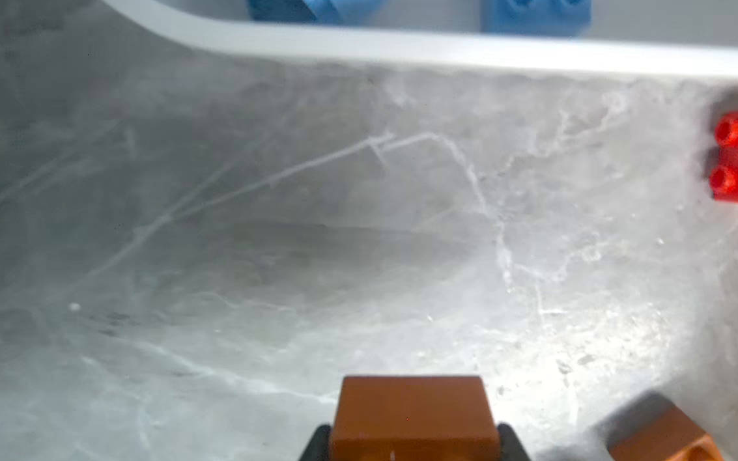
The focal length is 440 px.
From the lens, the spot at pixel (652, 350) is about 15.8 centimetres away.
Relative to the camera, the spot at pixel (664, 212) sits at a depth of 15.2 centimetres.
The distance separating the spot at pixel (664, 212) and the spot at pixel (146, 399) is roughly 20.4 centimetres.
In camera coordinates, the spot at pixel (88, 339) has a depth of 17.7 centimetres.
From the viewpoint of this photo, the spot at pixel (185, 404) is 17.7 centimetres away.
